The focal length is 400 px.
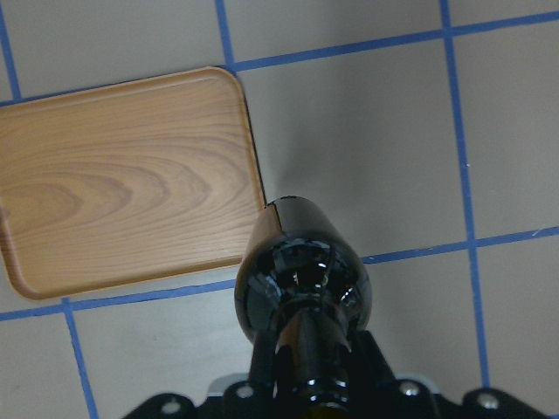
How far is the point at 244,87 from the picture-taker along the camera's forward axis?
1.508 feet

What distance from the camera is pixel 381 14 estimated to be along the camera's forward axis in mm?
453

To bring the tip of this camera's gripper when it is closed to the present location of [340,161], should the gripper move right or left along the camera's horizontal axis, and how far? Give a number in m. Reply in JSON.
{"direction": "right", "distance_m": 0.055}

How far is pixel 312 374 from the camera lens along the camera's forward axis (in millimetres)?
124

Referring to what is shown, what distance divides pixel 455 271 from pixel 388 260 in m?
0.083

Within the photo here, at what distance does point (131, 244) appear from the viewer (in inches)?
18.78

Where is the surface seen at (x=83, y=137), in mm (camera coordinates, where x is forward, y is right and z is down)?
(462, -226, -84)

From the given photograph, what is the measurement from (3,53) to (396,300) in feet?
1.754

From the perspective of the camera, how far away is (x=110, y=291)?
1.591ft

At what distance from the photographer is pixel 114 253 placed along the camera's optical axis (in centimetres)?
47.8

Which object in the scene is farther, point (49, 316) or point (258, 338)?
point (49, 316)

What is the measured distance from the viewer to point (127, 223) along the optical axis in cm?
47.4

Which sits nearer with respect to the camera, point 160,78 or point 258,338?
point 258,338

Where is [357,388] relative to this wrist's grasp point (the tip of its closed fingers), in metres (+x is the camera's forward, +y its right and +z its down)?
(-0.045, 0.009, -0.007)

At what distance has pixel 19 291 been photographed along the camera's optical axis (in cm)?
48.3

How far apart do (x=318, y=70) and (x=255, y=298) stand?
33.4cm

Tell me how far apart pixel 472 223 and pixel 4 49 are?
572 mm

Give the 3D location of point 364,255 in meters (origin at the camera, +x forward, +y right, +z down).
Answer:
(0.484, 0.099, 0.053)

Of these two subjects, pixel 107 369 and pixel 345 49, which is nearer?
pixel 345 49

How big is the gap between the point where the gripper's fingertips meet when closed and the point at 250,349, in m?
0.356

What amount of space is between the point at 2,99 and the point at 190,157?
223 millimetres

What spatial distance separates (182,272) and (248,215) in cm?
10.5

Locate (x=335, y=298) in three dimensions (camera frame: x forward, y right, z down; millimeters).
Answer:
(192, 26, 41)

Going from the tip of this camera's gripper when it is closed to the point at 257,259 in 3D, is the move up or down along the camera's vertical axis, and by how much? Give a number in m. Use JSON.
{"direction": "up", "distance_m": 0.033}

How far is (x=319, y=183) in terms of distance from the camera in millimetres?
473
